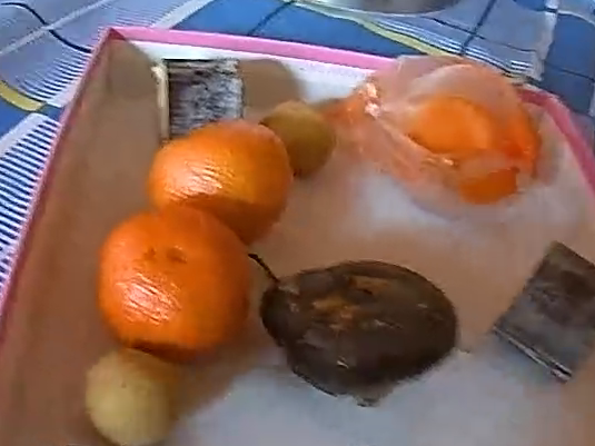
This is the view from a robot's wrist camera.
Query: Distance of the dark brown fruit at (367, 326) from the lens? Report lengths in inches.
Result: 6.3 inches.
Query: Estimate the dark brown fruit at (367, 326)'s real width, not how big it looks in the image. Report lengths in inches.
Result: 1.6 inches.
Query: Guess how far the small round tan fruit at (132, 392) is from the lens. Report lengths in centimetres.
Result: 15.6 centimetres.
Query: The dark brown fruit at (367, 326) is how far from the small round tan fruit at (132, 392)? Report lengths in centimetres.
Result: 5.7 centimetres.
